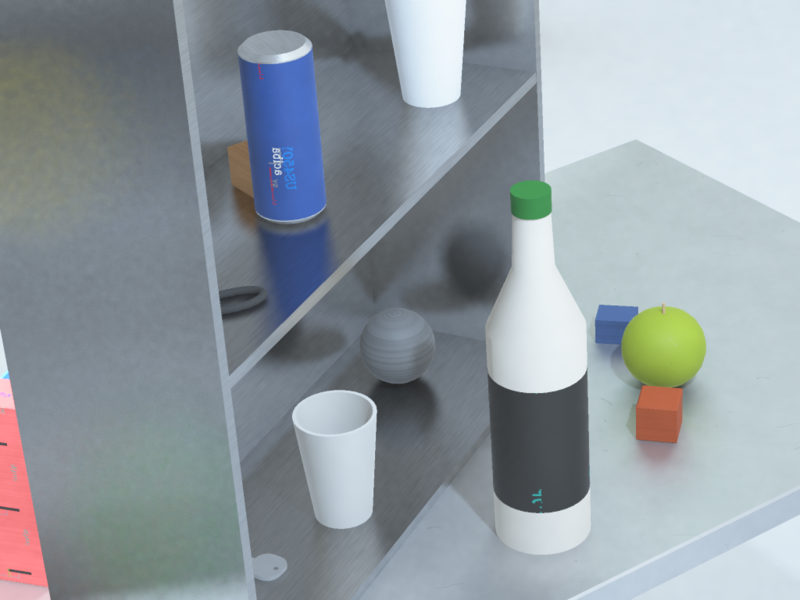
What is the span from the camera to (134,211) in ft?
4.268

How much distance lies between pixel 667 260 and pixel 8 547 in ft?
2.392

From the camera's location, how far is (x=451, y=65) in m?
1.671

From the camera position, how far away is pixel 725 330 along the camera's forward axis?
1.902 meters

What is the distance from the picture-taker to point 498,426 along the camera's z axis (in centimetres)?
159.0

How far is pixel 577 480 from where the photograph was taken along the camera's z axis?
1607 mm

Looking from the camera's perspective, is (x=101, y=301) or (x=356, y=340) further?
(x=356, y=340)

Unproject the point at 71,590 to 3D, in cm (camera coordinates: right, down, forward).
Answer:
(-23.8, 21.0, 150.7)

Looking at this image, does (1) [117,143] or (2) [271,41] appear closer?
(1) [117,143]

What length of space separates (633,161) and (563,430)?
27.38 inches

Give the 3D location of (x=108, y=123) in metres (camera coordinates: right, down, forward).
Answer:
(-0.179, -0.108, 1.276)

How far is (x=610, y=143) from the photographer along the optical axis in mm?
4408

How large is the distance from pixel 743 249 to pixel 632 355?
28.6cm

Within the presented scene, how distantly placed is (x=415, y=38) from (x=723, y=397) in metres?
0.426

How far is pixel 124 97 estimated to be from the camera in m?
1.260

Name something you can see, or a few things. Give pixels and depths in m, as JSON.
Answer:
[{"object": "cup", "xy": [338, 455], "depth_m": 1.614}, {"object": "cube", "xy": [658, 414], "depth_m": 1.739}]

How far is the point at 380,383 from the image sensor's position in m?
1.844

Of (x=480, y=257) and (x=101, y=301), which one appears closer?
(x=101, y=301)
